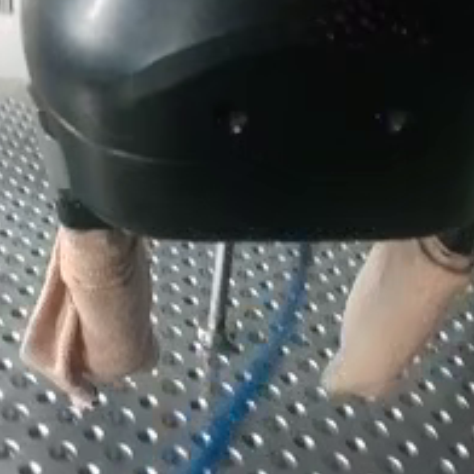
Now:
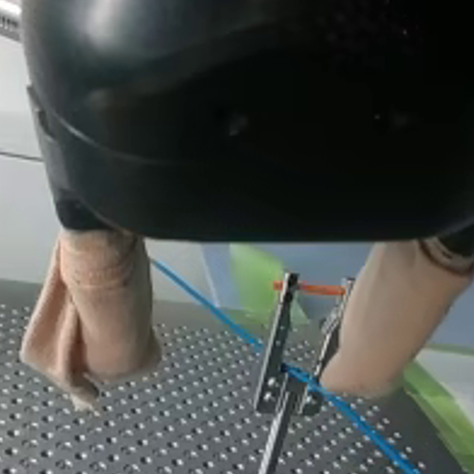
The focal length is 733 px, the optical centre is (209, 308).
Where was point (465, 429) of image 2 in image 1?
out of view
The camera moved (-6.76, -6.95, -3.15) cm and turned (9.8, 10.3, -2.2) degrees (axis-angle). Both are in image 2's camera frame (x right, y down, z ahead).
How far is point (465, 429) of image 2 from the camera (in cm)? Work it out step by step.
Same point in image 1: out of view, so can't triangulate
Estimated depth ≈ 59.0 cm
